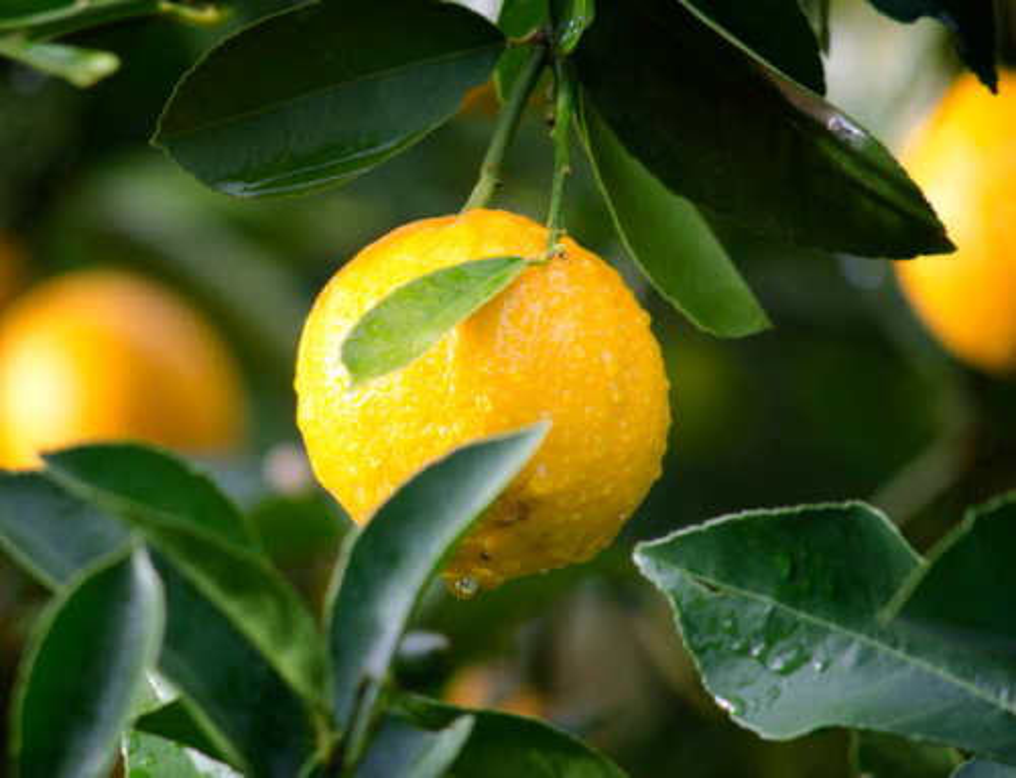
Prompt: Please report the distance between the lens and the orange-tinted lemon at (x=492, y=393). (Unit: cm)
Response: 27.4cm or so.

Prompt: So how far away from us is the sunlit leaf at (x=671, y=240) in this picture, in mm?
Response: Maybe 319mm.

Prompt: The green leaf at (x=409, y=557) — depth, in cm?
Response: About 23.9cm from the camera.

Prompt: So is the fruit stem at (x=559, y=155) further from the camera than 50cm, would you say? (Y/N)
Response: N.

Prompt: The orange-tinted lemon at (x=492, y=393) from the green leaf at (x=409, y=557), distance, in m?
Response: approx 0.045m

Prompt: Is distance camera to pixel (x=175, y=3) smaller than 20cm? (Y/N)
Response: N.

